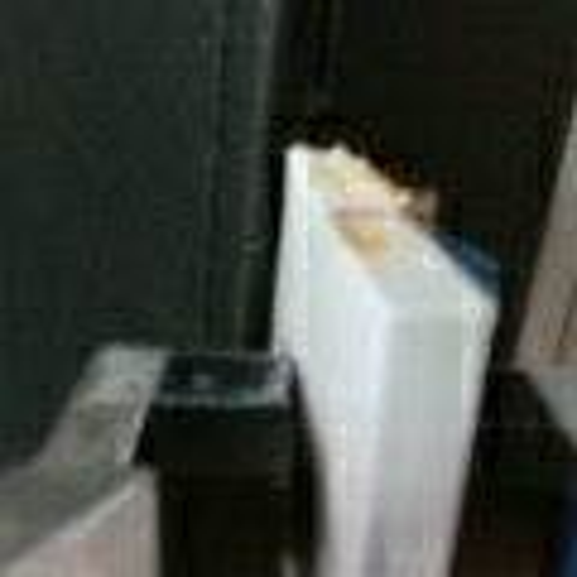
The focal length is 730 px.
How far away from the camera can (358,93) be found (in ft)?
0.21

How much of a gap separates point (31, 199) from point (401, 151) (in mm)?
55

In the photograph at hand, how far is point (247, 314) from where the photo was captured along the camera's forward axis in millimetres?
68

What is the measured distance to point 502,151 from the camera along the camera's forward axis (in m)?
0.08

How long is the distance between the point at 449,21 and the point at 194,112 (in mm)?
26

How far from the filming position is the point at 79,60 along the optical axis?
82 mm

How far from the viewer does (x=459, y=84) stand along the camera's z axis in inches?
2.88

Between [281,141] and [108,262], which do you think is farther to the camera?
[108,262]

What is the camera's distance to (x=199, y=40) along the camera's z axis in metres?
0.06

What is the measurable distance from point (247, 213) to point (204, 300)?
0.01 meters

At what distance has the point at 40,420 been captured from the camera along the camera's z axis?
0.368 feet

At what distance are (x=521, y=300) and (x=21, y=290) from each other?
0.236 ft

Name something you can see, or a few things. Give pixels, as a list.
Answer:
- white block [372,387]
- black block [223,459]

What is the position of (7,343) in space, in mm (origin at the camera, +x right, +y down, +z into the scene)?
(-49, 5, 119)

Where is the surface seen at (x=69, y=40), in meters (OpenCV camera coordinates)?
(-0.027, -0.030, 0.083)

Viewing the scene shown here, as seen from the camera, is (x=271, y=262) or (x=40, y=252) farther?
(x=40, y=252)

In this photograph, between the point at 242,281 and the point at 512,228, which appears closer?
the point at 242,281

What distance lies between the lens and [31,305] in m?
0.11
